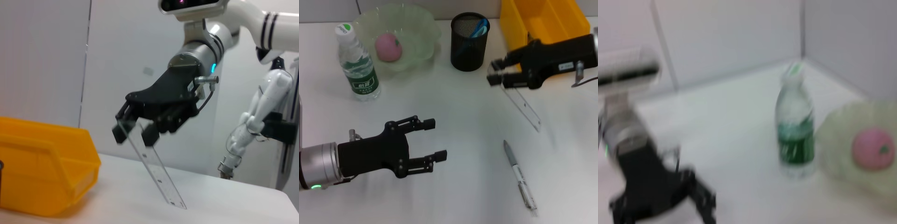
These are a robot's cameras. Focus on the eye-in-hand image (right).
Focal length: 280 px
Prompt: Which object, the bottle at 795,135 or the point at 767,61, has more distance to the camera? Return JSON.
Response: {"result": "point at 767,61"}

Prompt: Find which of the point at 666,203 and the point at 713,18 lies farther from the camera. Return JSON.
Response: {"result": "point at 713,18"}

Prompt: Say the depth of the point at 680,15. Answer in m. Return JSON.
Response: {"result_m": 0.744}

Prompt: Pick the farther one: the point at 704,98 or the point at 625,216. Return JSON.
Response: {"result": "point at 704,98"}

Prompt: Next, the distance between the bottle at 795,135 and the point at 625,216. Answer in m. Return JSON.
Response: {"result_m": 0.244}

Prompt: How much distance separates the camera from the point at 863,113 in m? Return JSON.
Response: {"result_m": 0.519}

Prompt: Straight-line distance, the point at 863,113 to the point at 666,203 in m? Return JSON.
Response: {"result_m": 0.374}

